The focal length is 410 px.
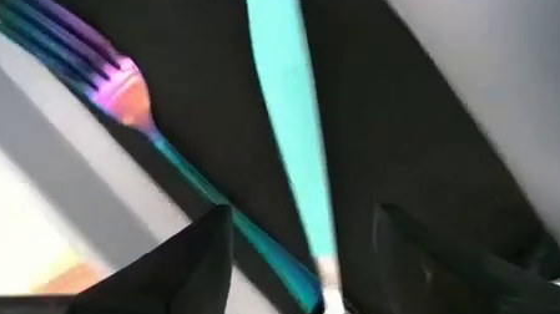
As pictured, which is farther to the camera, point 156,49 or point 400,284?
point 156,49

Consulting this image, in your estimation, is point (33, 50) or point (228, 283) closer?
point (228, 283)

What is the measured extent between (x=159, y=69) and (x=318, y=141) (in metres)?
0.068

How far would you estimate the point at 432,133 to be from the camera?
0.155 m

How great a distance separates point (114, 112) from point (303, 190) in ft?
0.274

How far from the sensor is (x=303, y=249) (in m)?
0.177

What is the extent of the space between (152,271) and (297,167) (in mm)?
97

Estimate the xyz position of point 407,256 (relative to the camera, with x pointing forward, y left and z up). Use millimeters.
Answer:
(86, -27, -21)

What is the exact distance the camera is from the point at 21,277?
0.208m

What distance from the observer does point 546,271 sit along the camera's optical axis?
0.528ft

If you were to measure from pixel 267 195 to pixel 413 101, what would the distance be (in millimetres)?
69

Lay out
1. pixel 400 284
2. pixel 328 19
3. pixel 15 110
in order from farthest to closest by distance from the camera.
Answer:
pixel 15 110, pixel 328 19, pixel 400 284

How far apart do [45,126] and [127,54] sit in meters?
0.055

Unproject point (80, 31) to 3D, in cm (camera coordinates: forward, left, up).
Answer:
(15.3, 7.7, 4.8)

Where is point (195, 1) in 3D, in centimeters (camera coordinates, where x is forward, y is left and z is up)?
(14.5, 3.1, 5.7)

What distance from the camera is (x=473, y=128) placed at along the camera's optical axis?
0.512ft

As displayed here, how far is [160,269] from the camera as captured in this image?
6.8 centimetres

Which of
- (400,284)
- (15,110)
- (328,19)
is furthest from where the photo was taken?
(15,110)

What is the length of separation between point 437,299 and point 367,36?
99 mm

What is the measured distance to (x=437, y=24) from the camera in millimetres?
150

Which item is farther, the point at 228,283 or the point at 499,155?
the point at 499,155

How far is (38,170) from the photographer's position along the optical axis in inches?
6.67

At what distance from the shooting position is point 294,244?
0.581ft
